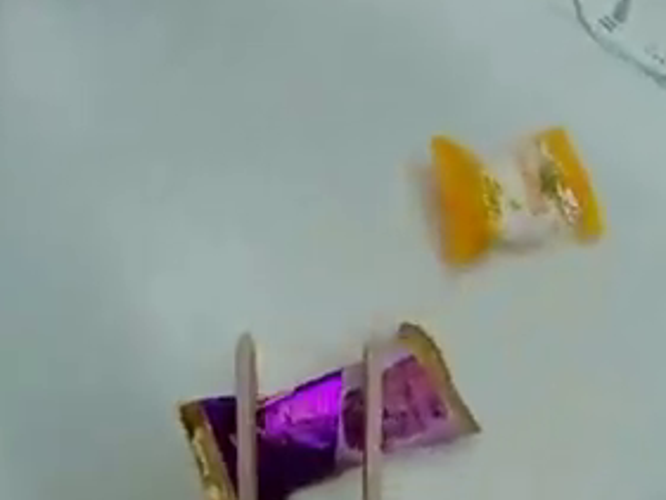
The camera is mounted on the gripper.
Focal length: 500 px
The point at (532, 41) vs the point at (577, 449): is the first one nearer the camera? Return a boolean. false
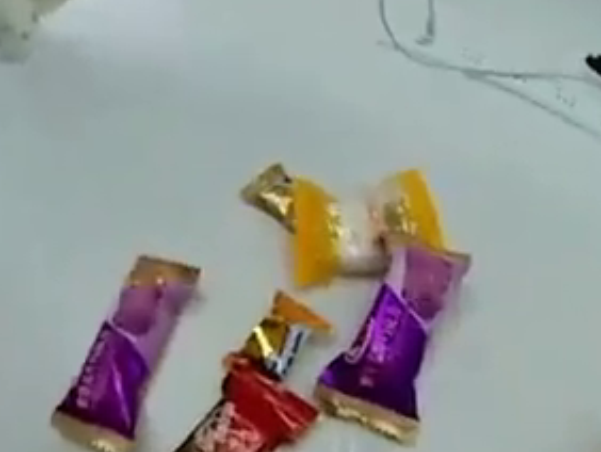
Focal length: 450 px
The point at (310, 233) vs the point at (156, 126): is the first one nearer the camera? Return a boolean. true
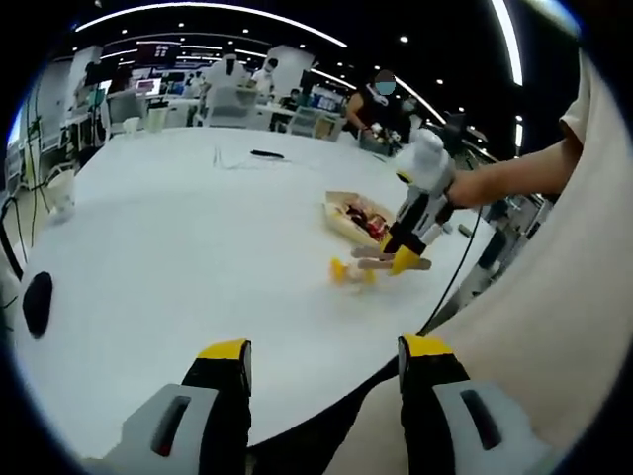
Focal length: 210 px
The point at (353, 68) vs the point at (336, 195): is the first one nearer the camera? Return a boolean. false
